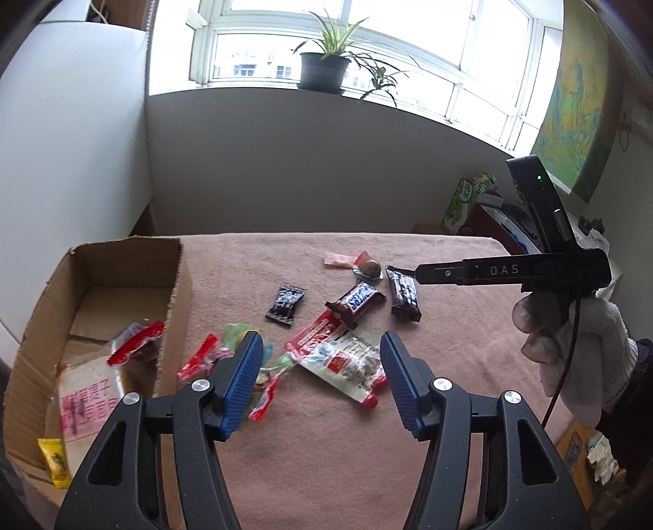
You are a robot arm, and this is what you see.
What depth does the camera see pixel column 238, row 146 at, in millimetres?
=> 610 millimetres.
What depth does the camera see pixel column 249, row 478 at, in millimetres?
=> 130 millimetres.
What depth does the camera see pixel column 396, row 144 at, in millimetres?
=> 706 millimetres.
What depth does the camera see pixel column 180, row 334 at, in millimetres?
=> 189 millimetres.
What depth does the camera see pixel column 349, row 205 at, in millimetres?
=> 830 millimetres.
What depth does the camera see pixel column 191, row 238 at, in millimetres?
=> 309 millimetres.
